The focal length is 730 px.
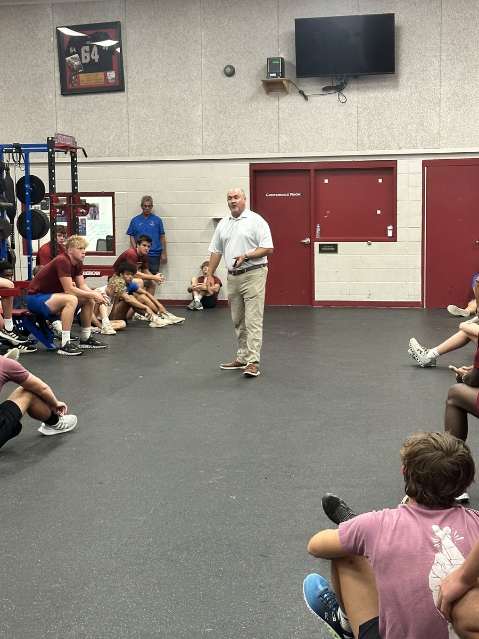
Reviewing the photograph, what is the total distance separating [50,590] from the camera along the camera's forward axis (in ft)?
8.46

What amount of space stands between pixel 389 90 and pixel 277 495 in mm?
9185

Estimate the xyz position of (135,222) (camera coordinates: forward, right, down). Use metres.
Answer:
(11.98, -1.70, -1.59)

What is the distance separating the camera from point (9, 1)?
12219 mm

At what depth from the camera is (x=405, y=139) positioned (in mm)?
11320

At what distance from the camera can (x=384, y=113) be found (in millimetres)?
11336

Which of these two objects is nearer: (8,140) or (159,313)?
(159,313)

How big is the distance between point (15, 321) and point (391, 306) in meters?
6.09

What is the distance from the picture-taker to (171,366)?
268 inches

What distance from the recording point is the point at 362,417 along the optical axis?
15.9 feet

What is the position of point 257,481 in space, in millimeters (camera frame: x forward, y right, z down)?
(3672, 92, 808)

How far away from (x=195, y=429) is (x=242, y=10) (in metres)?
8.89

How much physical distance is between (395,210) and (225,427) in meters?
7.59

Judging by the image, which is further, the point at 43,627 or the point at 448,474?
the point at 43,627

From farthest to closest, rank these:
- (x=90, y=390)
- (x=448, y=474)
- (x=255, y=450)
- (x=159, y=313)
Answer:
(x=159, y=313), (x=90, y=390), (x=255, y=450), (x=448, y=474)

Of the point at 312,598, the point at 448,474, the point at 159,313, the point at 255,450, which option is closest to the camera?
the point at 448,474

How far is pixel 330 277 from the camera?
463 inches

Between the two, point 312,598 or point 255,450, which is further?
point 255,450

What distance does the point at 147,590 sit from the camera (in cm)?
257

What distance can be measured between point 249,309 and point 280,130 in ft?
19.9

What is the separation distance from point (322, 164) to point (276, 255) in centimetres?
162

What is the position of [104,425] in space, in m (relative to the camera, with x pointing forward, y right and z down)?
(4.77, -0.88, 0.69)

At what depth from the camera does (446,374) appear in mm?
6230
